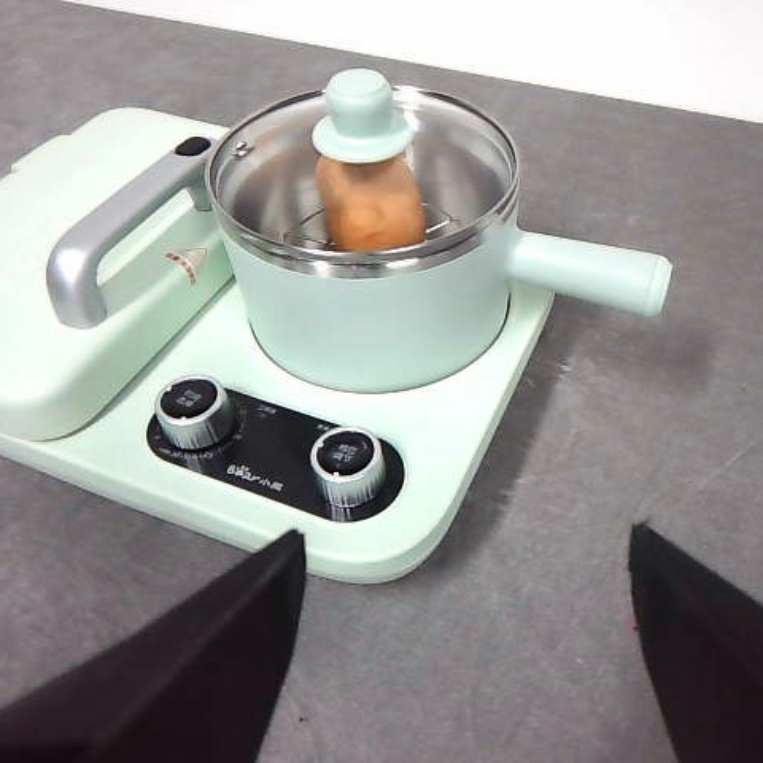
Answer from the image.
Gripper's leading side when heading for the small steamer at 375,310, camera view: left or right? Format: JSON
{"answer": "left"}
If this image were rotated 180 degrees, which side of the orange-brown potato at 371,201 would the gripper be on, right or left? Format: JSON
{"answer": "left"}
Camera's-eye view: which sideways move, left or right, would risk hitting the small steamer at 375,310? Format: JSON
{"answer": "left"}
